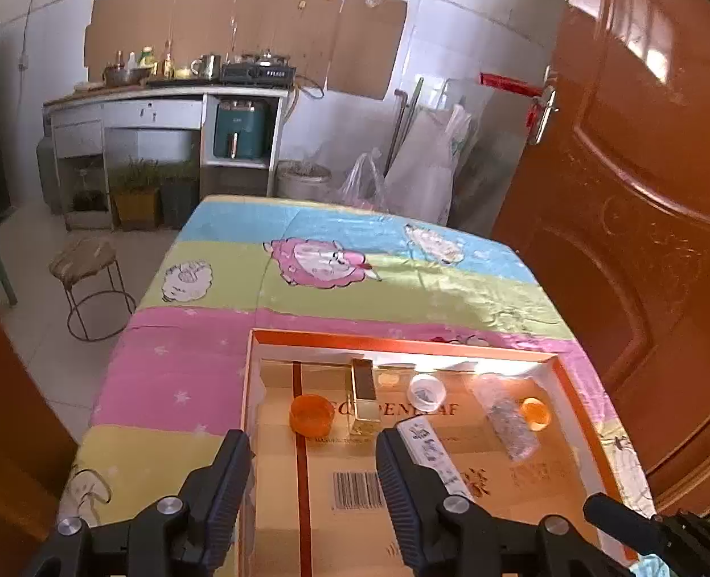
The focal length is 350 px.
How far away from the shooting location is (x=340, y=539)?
6.36 inches

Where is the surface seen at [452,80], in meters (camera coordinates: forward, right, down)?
(1.734, 0.590, -1.233)

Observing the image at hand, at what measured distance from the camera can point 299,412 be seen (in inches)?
8.58

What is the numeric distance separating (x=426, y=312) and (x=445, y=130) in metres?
1.137

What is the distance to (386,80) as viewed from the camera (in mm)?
1722

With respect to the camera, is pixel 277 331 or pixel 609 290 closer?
pixel 277 331

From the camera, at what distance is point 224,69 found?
1.170 metres

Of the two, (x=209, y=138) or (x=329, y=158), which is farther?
(x=329, y=158)

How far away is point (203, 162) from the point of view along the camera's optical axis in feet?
4.726

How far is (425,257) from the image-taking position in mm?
476

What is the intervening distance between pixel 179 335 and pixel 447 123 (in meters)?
1.314

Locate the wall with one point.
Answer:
(251,24)

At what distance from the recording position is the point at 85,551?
1.64 inches

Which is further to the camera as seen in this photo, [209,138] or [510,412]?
[209,138]

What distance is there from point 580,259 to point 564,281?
0.237 ft

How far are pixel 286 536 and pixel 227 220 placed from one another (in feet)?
1.300

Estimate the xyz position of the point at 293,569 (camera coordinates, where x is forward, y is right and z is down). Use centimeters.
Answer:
(14.1, -3.0, 15.0)

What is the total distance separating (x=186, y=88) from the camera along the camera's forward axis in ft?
3.807
